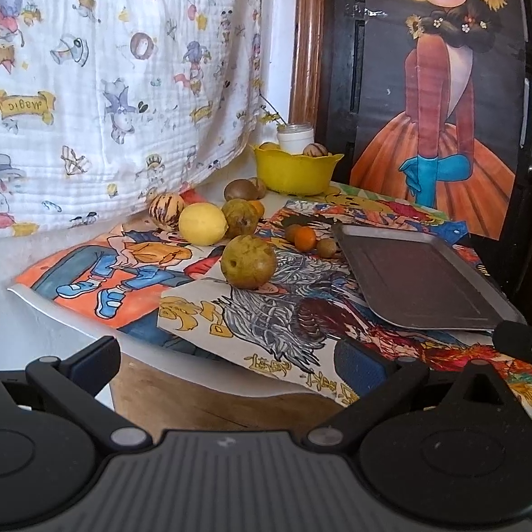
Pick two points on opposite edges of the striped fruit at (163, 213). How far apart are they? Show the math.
Real span ≈ 4.9 cm
Endpoints: (154, 223), (181, 197)
Span in pixels = √((181 − 154)² + (223 − 197)²) = 37 px
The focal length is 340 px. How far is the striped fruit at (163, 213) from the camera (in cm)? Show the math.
Distance = focal length × real span / span in pixels = 340 × 4.9 / 37 = 45.0 cm
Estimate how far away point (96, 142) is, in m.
0.314
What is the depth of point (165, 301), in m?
0.264
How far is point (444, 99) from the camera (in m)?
0.806
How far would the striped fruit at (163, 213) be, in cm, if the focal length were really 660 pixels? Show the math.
Distance = focal length × real span / span in pixels = 660 × 4.9 / 37 = 87.4 cm
